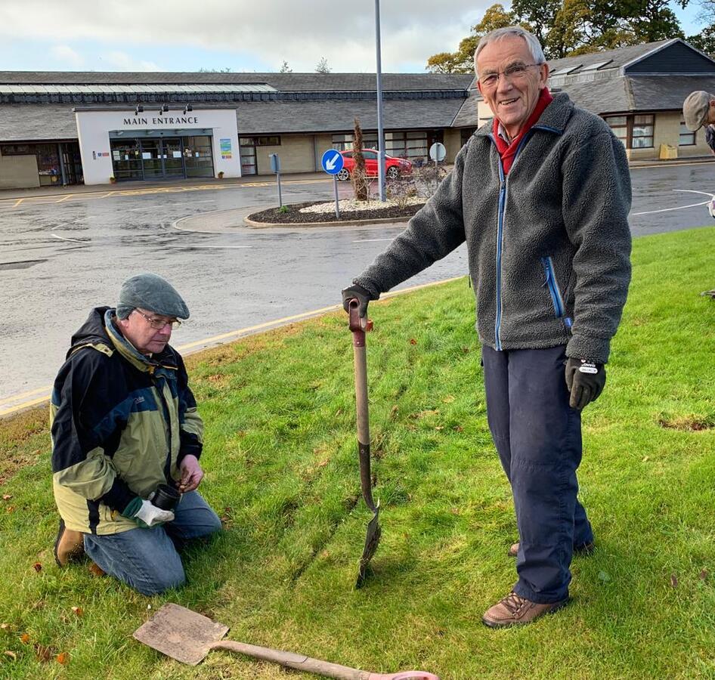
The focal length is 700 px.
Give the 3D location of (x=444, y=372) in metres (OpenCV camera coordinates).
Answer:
(0.70, 0.26, 5.60)

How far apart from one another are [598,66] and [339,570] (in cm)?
4356

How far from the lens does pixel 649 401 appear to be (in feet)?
14.7

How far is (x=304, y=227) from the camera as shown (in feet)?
58.9

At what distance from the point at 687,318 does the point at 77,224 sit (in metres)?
18.5

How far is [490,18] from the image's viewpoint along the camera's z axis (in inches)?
2195

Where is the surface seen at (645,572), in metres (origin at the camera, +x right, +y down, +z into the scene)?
(1.18, 0.96, 2.88)

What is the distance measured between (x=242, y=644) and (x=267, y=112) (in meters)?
44.1

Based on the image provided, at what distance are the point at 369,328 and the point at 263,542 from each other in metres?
1.28

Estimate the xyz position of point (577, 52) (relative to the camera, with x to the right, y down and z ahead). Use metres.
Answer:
(16.65, -21.81, 53.03)

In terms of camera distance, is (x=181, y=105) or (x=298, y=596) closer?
(x=298, y=596)

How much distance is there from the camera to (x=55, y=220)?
21.8m

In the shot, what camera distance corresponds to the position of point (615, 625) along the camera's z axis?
262cm

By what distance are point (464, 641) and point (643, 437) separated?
6.24 ft

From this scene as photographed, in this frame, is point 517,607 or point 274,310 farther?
point 274,310

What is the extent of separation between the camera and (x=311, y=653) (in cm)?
274

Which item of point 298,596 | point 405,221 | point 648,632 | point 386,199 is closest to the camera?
point 648,632

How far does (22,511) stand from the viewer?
3.91 m

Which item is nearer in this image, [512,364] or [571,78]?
[512,364]

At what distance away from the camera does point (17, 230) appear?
19453 millimetres

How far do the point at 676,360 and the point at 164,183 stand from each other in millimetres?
37742

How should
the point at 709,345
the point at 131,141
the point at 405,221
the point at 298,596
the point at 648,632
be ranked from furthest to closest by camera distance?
1. the point at 131,141
2. the point at 405,221
3. the point at 709,345
4. the point at 298,596
5. the point at 648,632

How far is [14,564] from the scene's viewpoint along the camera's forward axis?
3389mm
